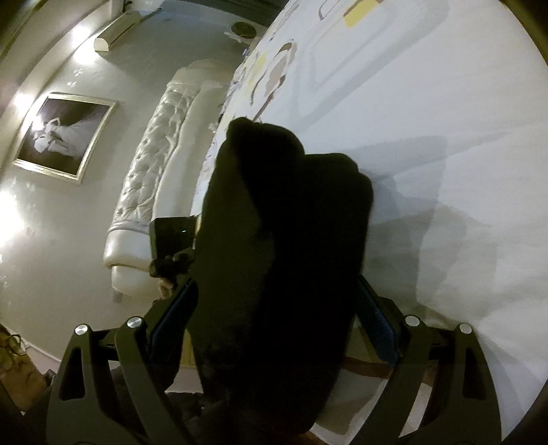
The surface at (193,173) is at a depth of 1.32 m.
With the surface at (386,269) set to zero depth, the surface at (179,113) sits at 1.30 m.
Of the surface at (152,66) and the surface at (291,97), the more remote from the camera is the surface at (152,66).
Looking through the camera, the surface at (137,196) is about 1.21 m away.
From the look of it, the surface at (315,46) is 0.24 m from the camera.
Between the surface at (386,269) and the surface at (179,113), the distance is 1.77 m.
